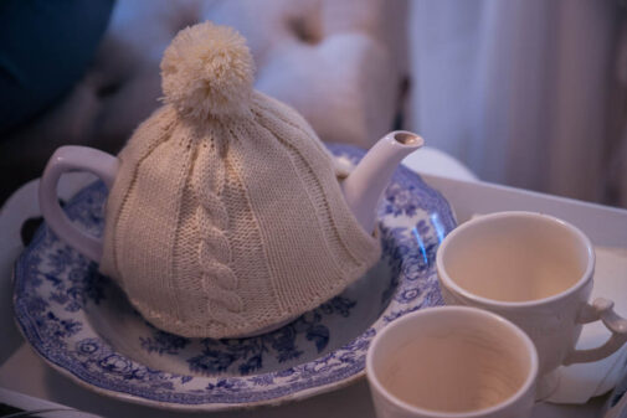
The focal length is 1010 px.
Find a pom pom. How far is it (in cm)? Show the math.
Pixel: (207, 72)
Edge pixels: (199, 24), (216, 117)
Apparent span = √((216 - 199)² + (117 - 24)²) = 95 px
True span ≈ 5.3 cm
Distance from the camera = focal length · true span / apparent span = 1010 · 5.3 / 95 = 56.3 cm
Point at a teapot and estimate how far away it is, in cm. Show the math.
Pixel: (225, 201)
Edge pixels: (46, 168), (374, 227)
Apparent span = √((374 - 46)² + (227 - 168)²) = 333 px
True span ≈ 19.3 cm
Distance from the camera = focal length · true span / apparent span = 1010 · 19.3 / 333 = 58.5 cm
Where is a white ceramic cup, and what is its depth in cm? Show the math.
Pixel: (452, 366)
Edge pixels: (366, 365), (536, 367)
Apparent span = √((536 - 366)² + (367 - 365)²) = 170 px
True span ≈ 8.3 cm
Distance from the camera = focal length · true span / apparent span = 1010 · 8.3 / 170 = 49.3 cm
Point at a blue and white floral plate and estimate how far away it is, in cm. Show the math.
Pixel: (226, 366)
Edge pixels: (29, 340), (438, 292)
Apparent span = √((438 - 29)² + (340 - 292)²) = 412 px
True span ≈ 25.5 cm
Distance from the camera = focal length · true span / apparent span = 1010 · 25.5 / 412 = 62.5 cm
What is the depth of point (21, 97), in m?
0.76
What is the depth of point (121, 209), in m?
0.60
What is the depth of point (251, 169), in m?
0.57
